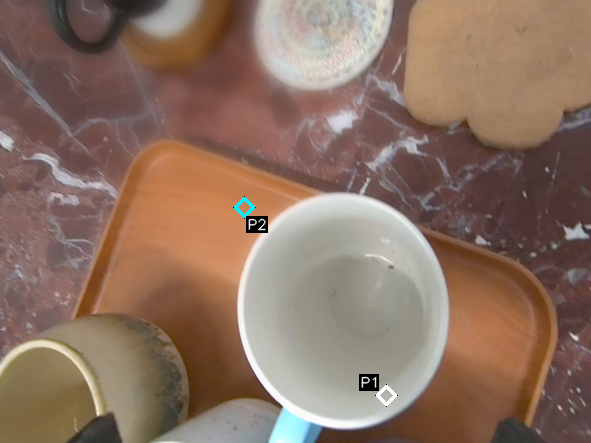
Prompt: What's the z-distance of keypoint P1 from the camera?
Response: 14.4 centimetres

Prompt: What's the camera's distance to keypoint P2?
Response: 28.3 centimetres

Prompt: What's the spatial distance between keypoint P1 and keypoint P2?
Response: 17.3 centimetres

